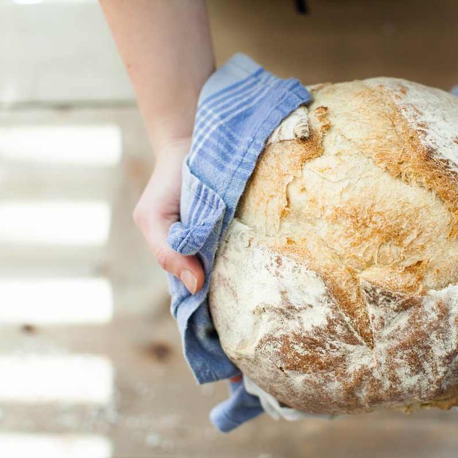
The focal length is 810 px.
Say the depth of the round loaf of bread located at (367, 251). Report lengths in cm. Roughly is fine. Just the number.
60
